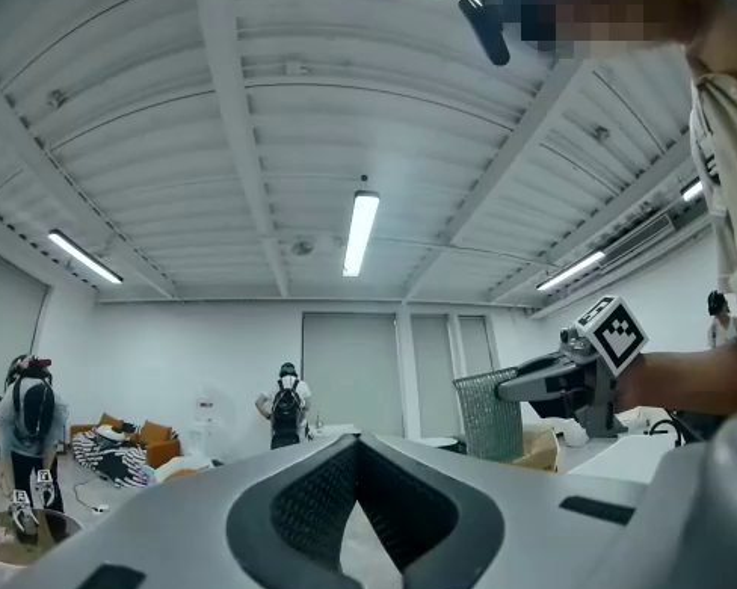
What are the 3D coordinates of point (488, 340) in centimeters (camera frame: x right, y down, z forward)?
(232.9, 85.2, 407.7)

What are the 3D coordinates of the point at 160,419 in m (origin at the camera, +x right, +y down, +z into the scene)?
(-3.098, 1.804, 2.300)

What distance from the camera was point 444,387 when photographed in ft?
11.435

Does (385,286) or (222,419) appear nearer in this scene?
(222,419)

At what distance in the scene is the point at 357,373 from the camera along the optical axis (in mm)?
3419

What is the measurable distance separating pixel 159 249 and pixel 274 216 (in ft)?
5.602

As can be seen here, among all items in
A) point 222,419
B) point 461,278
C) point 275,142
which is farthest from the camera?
point 461,278

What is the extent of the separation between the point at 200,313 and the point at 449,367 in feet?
14.051

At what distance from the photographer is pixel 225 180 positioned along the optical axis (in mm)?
1662

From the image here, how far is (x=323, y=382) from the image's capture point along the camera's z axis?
3.245 meters

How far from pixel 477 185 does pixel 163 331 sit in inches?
185.47

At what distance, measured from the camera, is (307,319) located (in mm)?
3622

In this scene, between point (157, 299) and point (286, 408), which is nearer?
point (286, 408)

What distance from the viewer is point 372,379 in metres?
3.424

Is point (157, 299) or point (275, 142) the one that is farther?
point (157, 299)

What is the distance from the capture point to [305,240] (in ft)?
6.916

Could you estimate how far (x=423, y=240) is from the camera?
2.704m

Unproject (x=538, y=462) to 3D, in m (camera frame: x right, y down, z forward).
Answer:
(1.878, 1.751, 1.752)

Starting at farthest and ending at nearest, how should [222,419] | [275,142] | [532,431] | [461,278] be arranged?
[461,278] > [222,419] > [532,431] > [275,142]

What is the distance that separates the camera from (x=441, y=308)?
4087 mm

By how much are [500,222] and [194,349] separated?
4567 millimetres

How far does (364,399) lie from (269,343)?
5.629 feet

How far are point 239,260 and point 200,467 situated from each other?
104.61 inches
